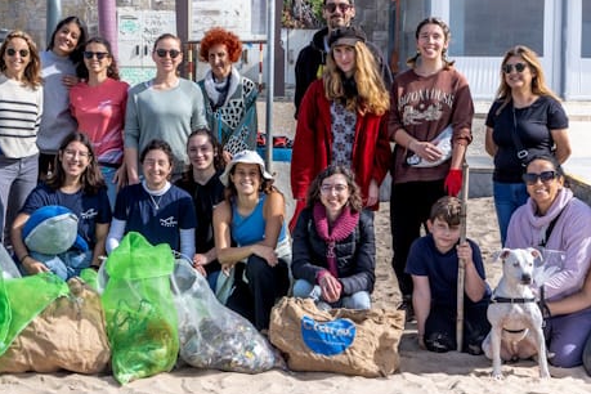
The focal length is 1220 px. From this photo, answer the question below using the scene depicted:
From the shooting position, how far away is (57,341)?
5.44 metres

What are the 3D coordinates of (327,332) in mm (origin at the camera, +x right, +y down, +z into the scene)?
(145, 619, 5604)

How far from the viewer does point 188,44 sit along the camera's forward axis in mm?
11389

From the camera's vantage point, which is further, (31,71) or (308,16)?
(308,16)

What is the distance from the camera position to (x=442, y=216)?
6.11 metres

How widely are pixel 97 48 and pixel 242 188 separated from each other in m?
1.19

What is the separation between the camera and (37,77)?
264 inches

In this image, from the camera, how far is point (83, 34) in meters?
7.03

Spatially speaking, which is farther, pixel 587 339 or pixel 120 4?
pixel 120 4

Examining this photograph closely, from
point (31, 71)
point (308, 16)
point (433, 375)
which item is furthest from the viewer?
point (308, 16)

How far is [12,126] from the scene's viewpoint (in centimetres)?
660

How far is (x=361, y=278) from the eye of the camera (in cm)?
615

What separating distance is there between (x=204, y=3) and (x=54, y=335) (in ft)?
14.5

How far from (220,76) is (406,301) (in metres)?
1.65

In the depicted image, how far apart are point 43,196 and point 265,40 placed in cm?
266

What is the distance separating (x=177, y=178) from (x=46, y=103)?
2.96 ft

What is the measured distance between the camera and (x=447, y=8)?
22988 mm

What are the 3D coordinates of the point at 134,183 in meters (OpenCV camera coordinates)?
(-0.87, -0.07, 6.52)

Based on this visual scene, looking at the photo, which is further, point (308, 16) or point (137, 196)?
point (308, 16)

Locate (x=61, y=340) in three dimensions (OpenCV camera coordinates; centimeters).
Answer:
(-105, 65, 545)

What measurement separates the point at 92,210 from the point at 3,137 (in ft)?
2.20

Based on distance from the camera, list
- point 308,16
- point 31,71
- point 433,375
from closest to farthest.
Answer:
point 433,375
point 31,71
point 308,16

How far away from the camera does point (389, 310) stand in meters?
5.82
